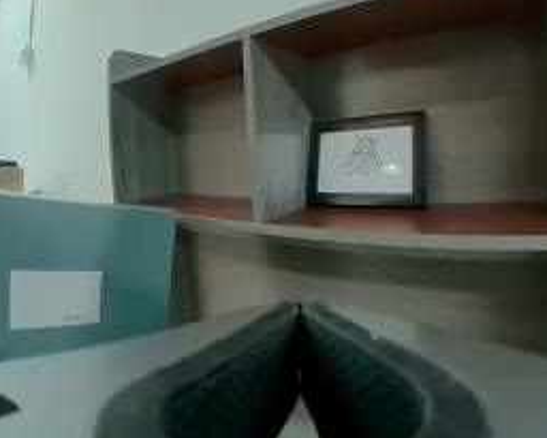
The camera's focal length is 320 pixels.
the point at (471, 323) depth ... 35.4 cm.
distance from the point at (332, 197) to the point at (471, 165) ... 16.8 cm.
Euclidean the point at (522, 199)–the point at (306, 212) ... 24.4 cm.
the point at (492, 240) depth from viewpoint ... 21.6 cm.
